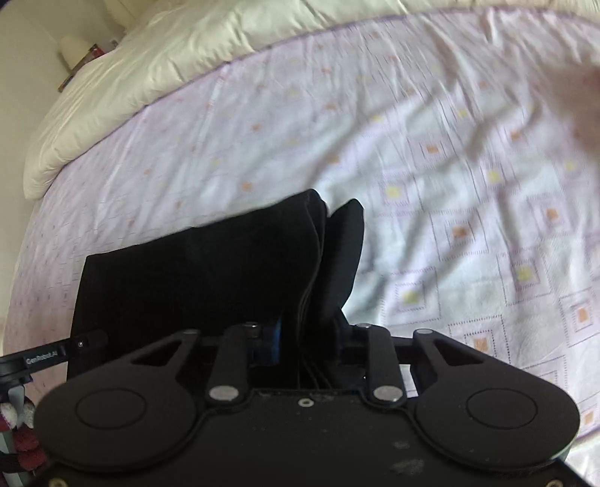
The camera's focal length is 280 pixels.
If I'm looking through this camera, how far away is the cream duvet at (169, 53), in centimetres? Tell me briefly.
36.6 cm from the camera.
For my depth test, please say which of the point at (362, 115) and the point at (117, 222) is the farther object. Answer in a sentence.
The more distant is the point at (117, 222).
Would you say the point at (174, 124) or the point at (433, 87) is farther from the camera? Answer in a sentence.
That would be the point at (174, 124).
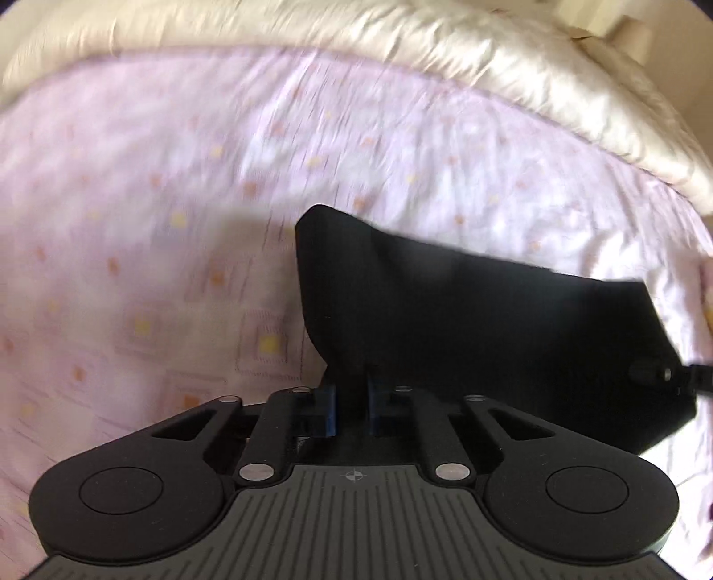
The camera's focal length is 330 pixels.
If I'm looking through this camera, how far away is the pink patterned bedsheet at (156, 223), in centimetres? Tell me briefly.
21.6 cm from the camera.
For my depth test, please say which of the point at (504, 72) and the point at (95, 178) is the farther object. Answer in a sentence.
The more distant is the point at (504, 72).
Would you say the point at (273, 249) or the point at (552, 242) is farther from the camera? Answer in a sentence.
That would be the point at (552, 242).
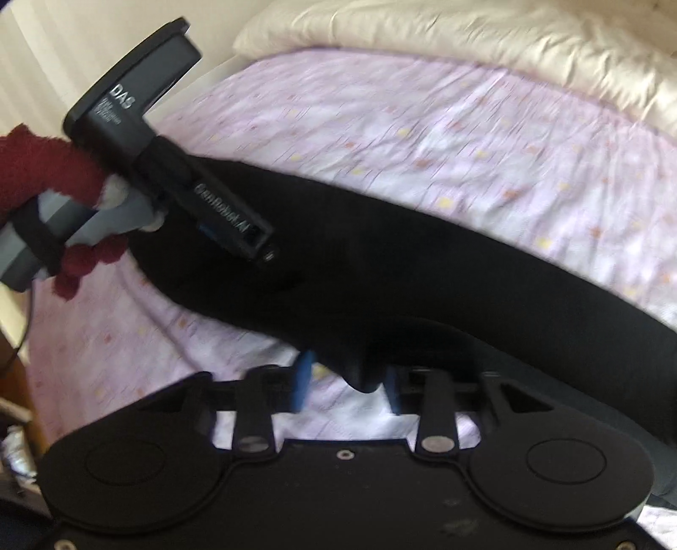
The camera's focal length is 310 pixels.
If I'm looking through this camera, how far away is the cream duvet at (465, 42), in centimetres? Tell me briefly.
35.6 cm from the camera.
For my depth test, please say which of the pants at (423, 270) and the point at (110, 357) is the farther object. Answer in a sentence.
The more distant is the point at (110, 357).
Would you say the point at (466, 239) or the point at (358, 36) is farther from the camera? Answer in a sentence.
That would be the point at (358, 36).
